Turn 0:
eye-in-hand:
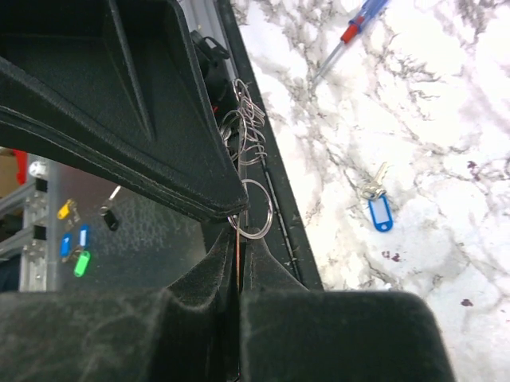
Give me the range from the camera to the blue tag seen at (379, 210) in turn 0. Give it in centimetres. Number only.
38.2
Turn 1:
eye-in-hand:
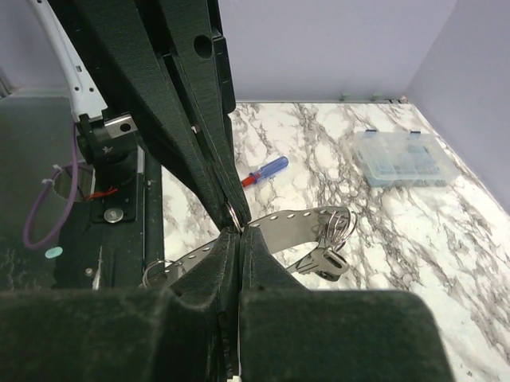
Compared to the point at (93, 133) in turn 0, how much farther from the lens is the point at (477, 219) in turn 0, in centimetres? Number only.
24.6
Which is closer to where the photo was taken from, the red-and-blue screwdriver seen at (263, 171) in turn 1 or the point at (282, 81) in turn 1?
red-and-blue screwdriver seen at (263, 171) in turn 1
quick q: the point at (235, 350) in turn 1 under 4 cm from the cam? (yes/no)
no
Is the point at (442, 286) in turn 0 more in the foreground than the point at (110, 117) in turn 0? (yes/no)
no
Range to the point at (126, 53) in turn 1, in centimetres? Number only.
11.9
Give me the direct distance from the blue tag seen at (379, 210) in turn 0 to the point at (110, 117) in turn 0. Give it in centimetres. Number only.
35.0
